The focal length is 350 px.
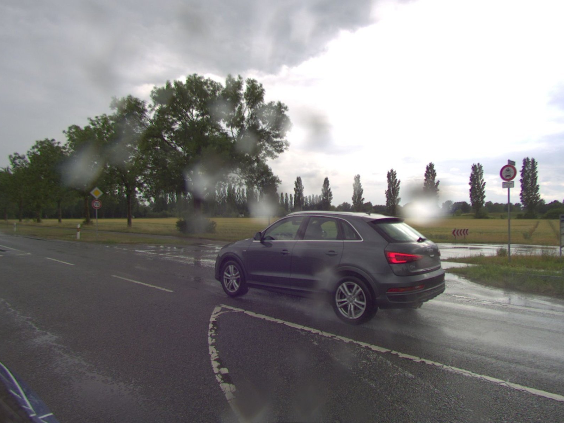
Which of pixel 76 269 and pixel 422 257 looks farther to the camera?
pixel 76 269

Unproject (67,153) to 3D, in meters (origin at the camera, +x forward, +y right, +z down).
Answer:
(43.45, -25.79, -6.74)

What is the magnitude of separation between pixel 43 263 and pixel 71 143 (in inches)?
1237

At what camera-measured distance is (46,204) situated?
6062 cm

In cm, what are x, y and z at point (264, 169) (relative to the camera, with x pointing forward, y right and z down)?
(2609, -130, -306)

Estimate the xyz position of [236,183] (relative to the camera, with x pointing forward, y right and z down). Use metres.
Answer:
(34.68, -4.42, -2.64)

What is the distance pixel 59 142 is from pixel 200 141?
33456 mm

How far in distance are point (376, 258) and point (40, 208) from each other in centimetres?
7811

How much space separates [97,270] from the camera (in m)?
9.87

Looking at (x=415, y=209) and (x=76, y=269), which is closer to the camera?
(x=415, y=209)

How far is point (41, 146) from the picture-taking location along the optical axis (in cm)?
4640

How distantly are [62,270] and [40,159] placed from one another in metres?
41.8

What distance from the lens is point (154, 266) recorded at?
10.9m

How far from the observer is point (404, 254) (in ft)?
14.1

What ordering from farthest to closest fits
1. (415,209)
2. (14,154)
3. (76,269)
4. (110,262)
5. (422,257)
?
(14,154) > (110,262) > (76,269) > (415,209) > (422,257)

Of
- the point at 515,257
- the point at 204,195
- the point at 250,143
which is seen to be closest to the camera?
the point at 515,257

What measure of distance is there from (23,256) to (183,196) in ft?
51.3

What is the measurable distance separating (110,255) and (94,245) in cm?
722

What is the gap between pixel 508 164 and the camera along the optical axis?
12.4 m

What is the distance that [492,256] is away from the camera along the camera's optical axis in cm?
371

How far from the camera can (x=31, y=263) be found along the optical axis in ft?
37.6

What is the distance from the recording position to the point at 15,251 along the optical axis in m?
16.3

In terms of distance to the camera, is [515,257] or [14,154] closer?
[515,257]
